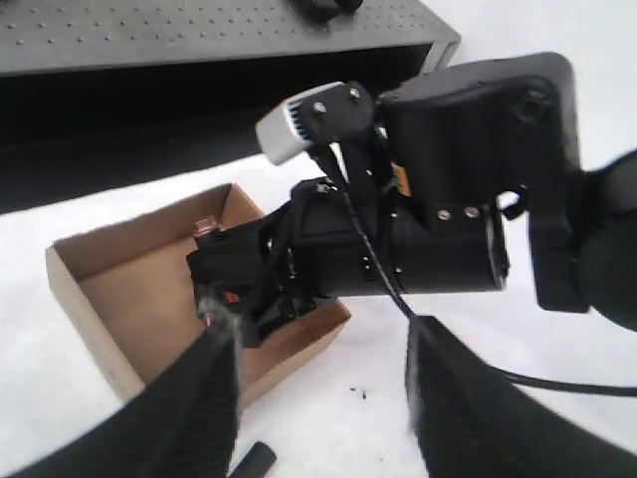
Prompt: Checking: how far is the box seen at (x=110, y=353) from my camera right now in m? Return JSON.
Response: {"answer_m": 0.288}

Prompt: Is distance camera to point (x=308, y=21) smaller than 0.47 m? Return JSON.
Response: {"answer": false}

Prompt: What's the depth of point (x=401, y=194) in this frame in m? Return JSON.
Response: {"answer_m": 0.238}

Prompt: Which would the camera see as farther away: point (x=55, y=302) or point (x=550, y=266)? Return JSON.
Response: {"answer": "point (x=55, y=302)"}

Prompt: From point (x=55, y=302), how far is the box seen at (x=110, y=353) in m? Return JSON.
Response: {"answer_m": 0.083}

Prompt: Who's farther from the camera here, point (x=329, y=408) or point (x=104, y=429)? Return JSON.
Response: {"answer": "point (x=329, y=408)"}

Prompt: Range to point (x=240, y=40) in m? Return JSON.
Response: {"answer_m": 0.521}

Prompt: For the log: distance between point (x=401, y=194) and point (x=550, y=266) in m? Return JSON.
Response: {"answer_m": 0.074}

